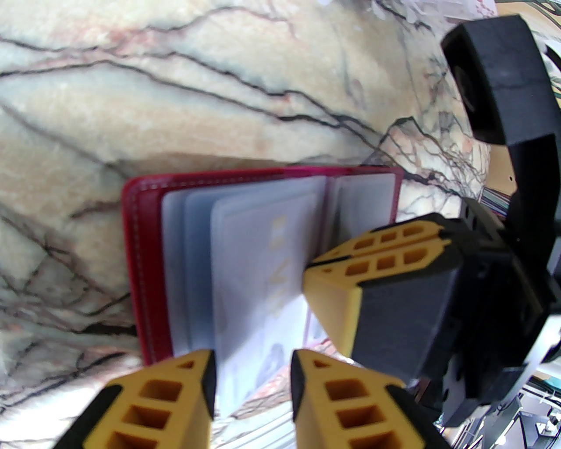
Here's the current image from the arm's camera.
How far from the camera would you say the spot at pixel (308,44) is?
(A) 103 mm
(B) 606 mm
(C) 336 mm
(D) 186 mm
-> A
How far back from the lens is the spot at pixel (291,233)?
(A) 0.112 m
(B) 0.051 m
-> A
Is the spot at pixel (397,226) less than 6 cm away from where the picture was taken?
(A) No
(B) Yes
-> A
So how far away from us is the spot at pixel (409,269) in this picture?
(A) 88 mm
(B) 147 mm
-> A
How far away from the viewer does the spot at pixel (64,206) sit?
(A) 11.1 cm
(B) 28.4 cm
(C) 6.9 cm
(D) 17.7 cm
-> C
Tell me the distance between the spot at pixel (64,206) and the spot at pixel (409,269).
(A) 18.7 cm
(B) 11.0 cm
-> B
